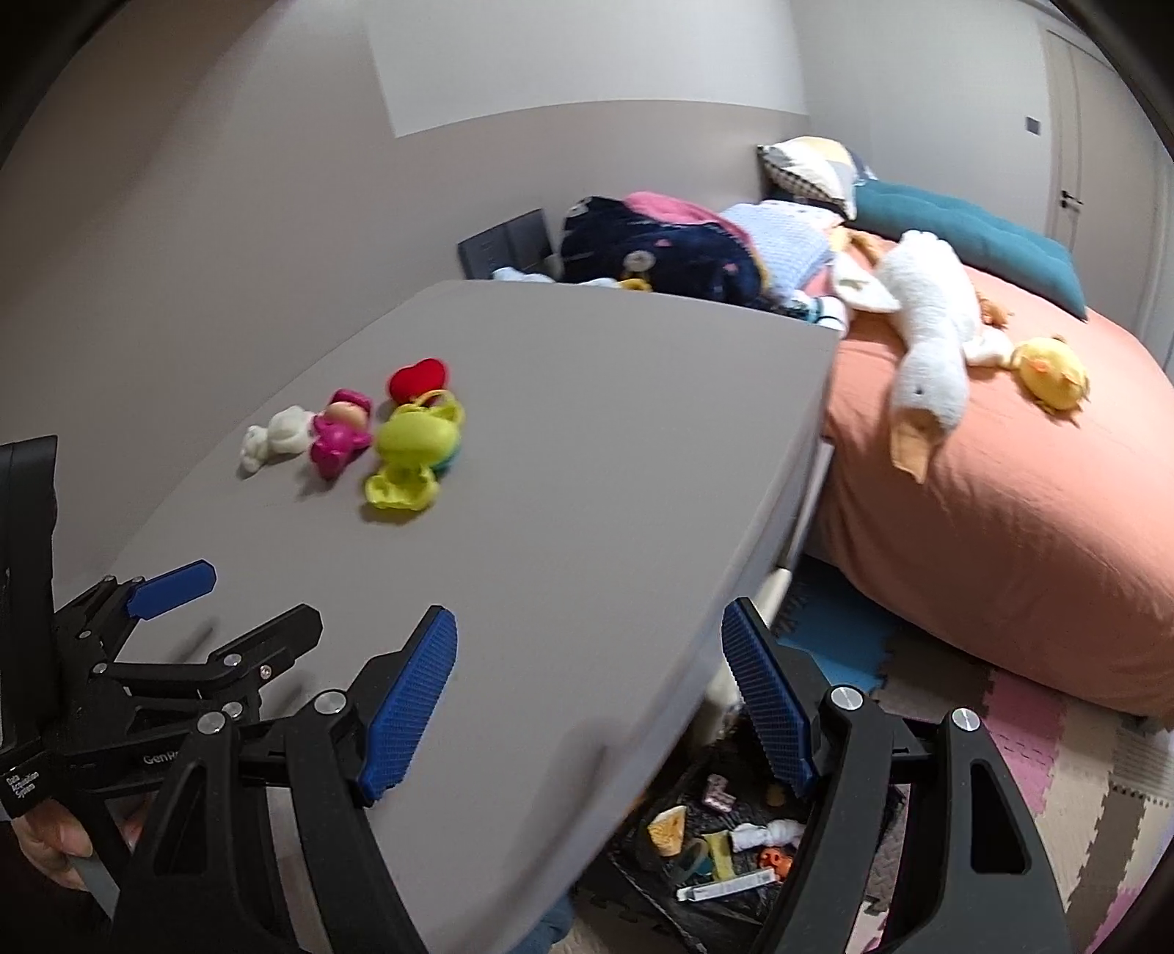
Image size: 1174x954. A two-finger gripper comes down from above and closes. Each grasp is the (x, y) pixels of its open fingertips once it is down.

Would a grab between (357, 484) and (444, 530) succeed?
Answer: No

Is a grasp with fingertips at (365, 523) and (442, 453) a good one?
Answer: No

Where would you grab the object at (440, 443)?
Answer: [[365, 473], [458, 486]]

